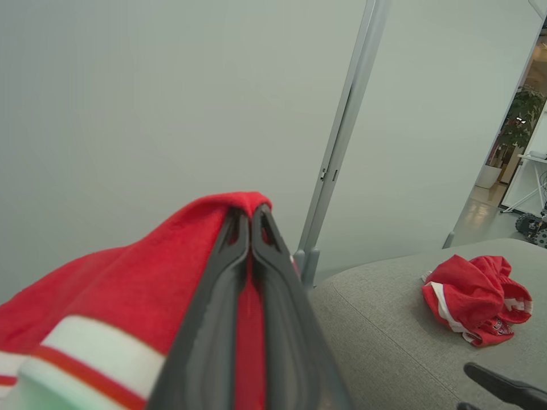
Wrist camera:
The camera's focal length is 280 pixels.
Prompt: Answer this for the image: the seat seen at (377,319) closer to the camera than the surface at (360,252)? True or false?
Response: true

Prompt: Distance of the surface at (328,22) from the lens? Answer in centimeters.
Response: It's 61.3 cm away.

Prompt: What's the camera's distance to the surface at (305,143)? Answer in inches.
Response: Maybe 28.3 in.

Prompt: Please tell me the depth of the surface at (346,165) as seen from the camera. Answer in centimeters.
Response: Roughly 84.2 cm from the viewpoint.

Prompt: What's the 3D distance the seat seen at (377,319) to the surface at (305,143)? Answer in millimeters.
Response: About 425 mm, straight-line.

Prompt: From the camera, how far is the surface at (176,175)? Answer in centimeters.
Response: The depth is 55.2 cm.

